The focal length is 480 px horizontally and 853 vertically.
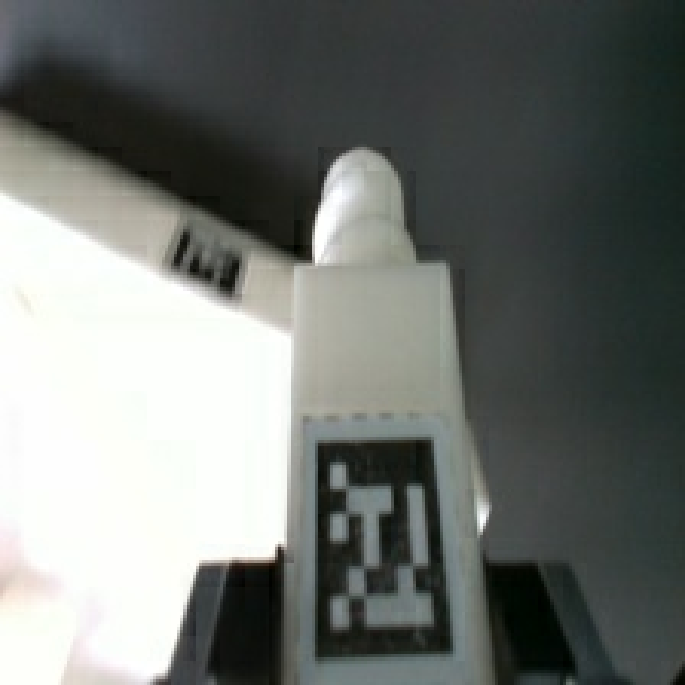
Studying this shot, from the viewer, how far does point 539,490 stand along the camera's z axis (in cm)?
21.6

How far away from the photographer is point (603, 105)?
0.171 meters

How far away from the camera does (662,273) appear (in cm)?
18.9

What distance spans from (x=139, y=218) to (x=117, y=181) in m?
0.015

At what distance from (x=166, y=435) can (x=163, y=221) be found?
0.200ft

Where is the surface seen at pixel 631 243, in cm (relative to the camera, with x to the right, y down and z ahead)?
(10.9, -2.0, 18.5)

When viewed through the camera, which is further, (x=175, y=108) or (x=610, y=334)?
(x=610, y=334)

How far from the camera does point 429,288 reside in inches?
3.33

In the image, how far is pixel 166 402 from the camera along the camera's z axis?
19.3 centimetres

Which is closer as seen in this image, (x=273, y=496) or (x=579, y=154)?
(x=579, y=154)

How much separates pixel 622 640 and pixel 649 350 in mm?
98

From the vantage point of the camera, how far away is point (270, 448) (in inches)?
7.94

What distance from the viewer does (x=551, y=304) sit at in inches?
7.53

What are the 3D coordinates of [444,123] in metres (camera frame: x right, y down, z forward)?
(0.034, -0.042, 0.170)

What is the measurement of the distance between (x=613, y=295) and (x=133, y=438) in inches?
7.67

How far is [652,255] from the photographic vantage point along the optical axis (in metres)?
0.187

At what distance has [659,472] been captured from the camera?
0.216 meters

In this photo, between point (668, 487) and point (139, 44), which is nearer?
point (139, 44)

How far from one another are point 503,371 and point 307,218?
88mm

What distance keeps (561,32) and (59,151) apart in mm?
170

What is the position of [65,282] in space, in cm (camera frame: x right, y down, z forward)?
(-10.2, -1.1, 17.6)
